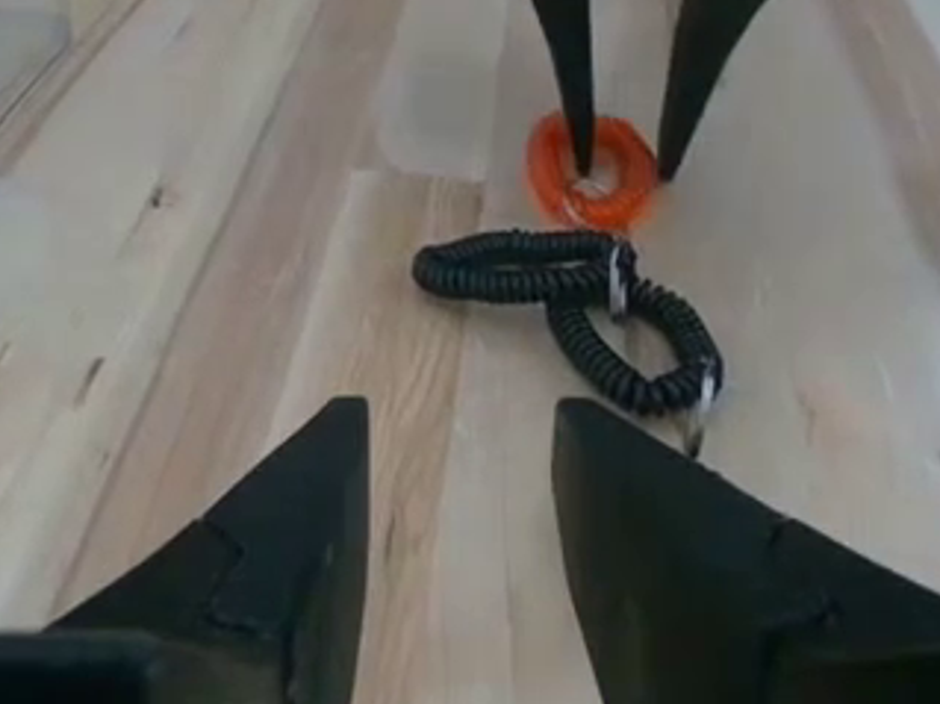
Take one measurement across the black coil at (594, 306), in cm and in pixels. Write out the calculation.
Actual size ≈ 8.1 cm
Endpoints: (475, 236), (721, 382)
Size in pixels = √((721 - 475)² + (382 - 236)²) = 286 px
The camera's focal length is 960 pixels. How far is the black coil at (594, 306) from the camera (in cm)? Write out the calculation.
Distance = focal length × actual size / size in pixels = 960 × 8.1 / 286 = 27.2 cm
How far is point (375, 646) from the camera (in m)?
0.199
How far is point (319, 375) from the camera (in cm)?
25.7
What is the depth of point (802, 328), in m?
0.275
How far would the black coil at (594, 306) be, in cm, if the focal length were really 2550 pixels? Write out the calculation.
Distance = focal length × actual size / size in pixels = 2550 × 8.1 / 286 = 72.2 cm
